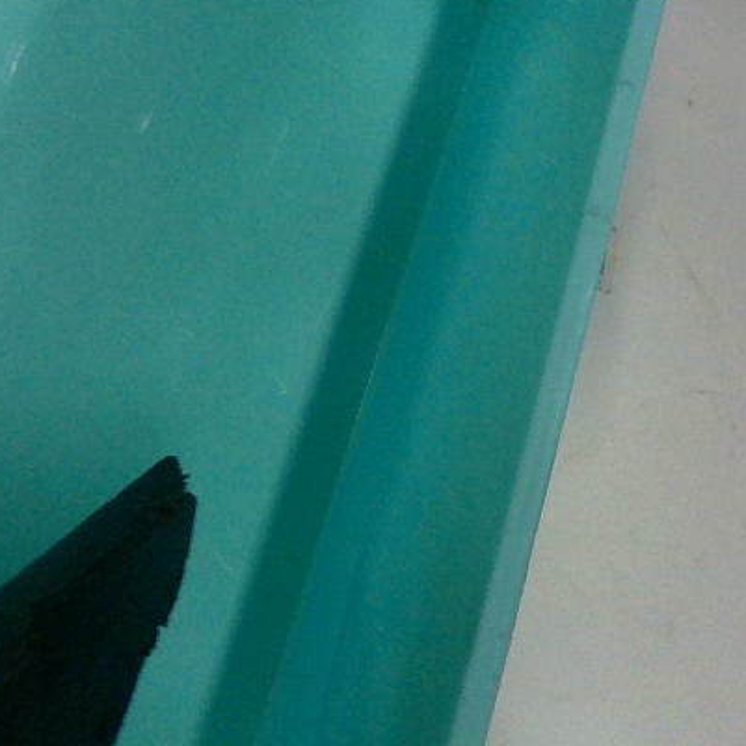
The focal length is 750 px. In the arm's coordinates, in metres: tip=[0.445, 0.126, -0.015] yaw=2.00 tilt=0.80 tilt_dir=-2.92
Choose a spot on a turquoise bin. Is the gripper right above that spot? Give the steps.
Turquoise bin: at (211, 159)
Going straight down, the gripper lands at: (470, 483)
Error right in the image: about -0.044 m
Error up in the image: about 0.083 m
Image right, in the arm's axes = (cos(yaw), sin(yaw)) = (cos(2.00), sin(2.00)) = (-0.416, 0.909)
Image up, in the arm's axes = (-sin(yaw), cos(yaw)) = (-0.909, -0.416)
Move = error right * image right + error up * image up = -0.044 * (-0.416, 0.909) + 0.083 * (-0.909, -0.416) = (-0.057, -0.075) m
New position = tip + move = (0.445, 0.126) + (-0.057, -0.075) = (0.388, 0.051) m
Length of the move = sqrt((-0.057)^2 + (-0.075)^2) = 0.094 m
Lined up (within 0.02 m)? 0.094 >= 0.02, so no
